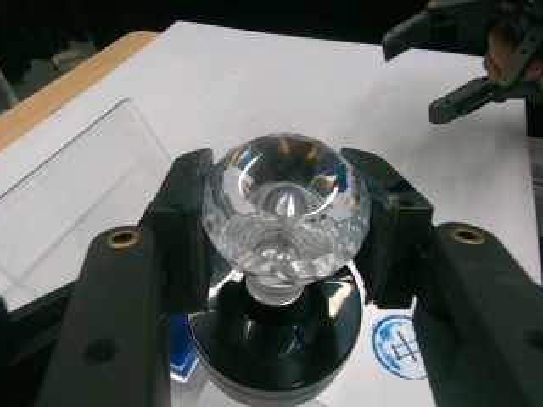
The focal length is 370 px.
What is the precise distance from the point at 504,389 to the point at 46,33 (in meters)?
2.432

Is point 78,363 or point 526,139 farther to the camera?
point 526,139

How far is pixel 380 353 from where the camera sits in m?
0.224

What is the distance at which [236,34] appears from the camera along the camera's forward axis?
21.82 inches

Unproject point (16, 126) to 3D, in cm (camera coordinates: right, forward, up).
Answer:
(-30.8, 43.0, 9.3)

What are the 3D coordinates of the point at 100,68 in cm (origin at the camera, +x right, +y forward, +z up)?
(-24.6, 52.0, 19.5)

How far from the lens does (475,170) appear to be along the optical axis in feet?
1.099

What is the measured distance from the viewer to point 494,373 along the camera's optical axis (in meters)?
0.052

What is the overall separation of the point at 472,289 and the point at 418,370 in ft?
0.601

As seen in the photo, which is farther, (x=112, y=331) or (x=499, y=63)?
(x=499, y=63)

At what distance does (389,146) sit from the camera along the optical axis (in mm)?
361

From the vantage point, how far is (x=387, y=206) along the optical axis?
80mm

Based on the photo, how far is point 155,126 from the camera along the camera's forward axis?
0.398 metres

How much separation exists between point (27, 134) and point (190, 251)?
16.19 inches

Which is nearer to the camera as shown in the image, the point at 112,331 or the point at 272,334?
the point at 112,331

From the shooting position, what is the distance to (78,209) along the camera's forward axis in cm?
24.9

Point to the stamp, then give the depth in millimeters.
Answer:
[284,255], 81 millimeters

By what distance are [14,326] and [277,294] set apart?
2.29 inches
